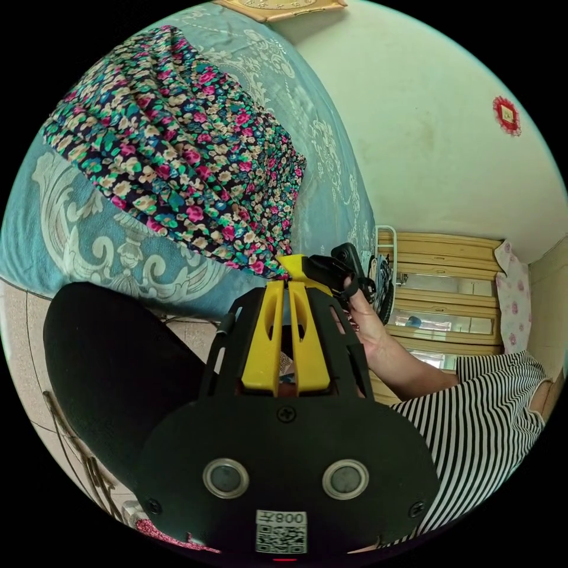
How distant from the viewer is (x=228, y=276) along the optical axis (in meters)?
0.21

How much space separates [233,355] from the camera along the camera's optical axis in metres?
0.07

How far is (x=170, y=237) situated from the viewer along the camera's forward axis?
4.98 inches

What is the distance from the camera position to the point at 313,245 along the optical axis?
0.42 metres

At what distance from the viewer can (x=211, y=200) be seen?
13.4cm

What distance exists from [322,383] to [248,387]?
0.03m

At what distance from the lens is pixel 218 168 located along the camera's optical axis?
149 millimetres

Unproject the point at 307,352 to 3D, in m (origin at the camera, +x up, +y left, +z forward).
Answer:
(-0.030, -0.010, 0.075)

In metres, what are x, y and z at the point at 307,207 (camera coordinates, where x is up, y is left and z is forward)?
(0.202, -0.053, 0.380)

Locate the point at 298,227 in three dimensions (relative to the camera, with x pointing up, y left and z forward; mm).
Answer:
(137, -28, 353)

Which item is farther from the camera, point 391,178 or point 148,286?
point 391,178

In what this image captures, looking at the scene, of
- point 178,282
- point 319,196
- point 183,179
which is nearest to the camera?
point 183,179

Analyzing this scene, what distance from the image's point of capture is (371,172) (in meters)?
0.96

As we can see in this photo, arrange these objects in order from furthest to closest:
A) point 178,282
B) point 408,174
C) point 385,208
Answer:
point 385,208 → point 408,174 → point 178,282

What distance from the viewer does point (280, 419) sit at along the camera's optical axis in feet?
0.15

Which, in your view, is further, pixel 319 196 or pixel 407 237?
pixel 407 237

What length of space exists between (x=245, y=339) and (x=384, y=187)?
1.52 metres

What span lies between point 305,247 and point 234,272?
8.66 inches

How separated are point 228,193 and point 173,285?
12.0 cm

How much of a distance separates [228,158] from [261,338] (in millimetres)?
205

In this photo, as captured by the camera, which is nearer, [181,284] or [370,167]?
[181,284]

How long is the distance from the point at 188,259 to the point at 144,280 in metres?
0.05

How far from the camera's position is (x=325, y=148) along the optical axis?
467mm
